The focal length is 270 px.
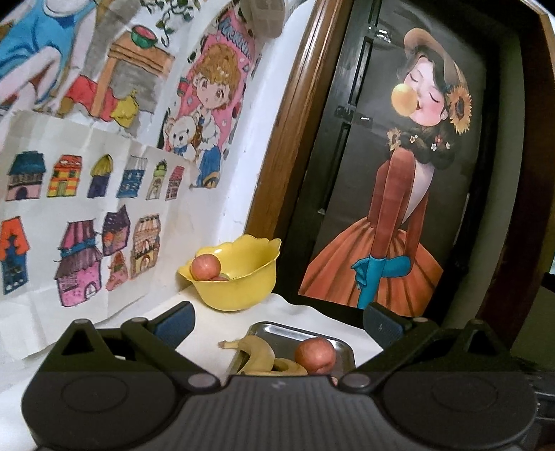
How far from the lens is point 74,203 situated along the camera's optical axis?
23.1 cm

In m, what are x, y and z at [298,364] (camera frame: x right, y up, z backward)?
(0.031, -0.208, -0.356)

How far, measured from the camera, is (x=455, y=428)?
3.2 centimetres

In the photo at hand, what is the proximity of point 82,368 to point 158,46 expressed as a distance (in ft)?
1.199

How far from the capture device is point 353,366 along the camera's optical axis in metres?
0.407

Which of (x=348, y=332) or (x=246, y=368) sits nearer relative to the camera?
(x=246, y=368)

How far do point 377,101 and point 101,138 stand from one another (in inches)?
34.15

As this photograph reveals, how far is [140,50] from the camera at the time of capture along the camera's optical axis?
0.788 ft

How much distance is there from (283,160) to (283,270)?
0.412m

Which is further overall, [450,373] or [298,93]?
[298,93]

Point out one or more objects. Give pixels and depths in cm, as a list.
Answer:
- white-covered desk (213, 330): 44.0 cm

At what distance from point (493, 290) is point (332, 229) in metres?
0.688

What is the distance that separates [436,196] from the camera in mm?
886

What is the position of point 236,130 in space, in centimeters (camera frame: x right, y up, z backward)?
(-9.6, 22.3, -58.6)

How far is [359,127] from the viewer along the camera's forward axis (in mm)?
831

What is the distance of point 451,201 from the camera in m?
0.894

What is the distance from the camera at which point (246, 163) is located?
0.664 meters

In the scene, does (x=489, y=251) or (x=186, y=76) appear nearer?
(x=186, y=76)
